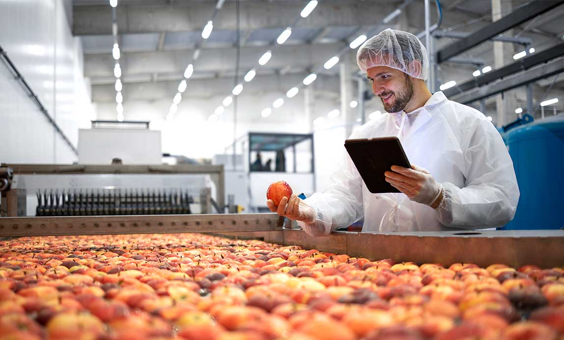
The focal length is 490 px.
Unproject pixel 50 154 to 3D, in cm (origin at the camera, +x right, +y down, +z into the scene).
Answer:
(-435, -29, 930)

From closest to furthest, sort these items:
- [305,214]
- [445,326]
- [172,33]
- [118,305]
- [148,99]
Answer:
[445,326] → [118,305] → [305,214] → [172,33] → [148,99]

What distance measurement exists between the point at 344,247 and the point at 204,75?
1871 centimetres

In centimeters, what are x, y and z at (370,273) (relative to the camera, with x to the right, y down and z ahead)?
(28, 33, 159)

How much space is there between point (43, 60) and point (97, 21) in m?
4.35

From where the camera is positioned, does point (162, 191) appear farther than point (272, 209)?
Yes

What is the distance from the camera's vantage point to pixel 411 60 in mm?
2633

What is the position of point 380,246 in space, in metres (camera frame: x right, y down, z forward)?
(0.39, 0.31, 1.99)

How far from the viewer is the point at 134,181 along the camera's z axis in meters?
5.56

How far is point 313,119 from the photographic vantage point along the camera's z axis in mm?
21094

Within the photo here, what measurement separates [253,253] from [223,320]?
136cm

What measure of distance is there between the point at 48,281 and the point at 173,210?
3838 mm

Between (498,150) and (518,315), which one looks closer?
(518,315)

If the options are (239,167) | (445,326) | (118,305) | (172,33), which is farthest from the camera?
(172,33)

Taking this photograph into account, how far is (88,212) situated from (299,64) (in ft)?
45.3

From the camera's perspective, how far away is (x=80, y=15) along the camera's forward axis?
40.7 ft

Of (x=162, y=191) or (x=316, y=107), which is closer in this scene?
(x=162, y=191)

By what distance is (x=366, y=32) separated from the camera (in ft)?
42.6

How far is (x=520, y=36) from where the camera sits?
7.53 m

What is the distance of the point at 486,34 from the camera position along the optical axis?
218 inches

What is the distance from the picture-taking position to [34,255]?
233cm

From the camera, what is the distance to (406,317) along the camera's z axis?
100 cm

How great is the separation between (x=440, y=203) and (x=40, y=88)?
25.3 ft
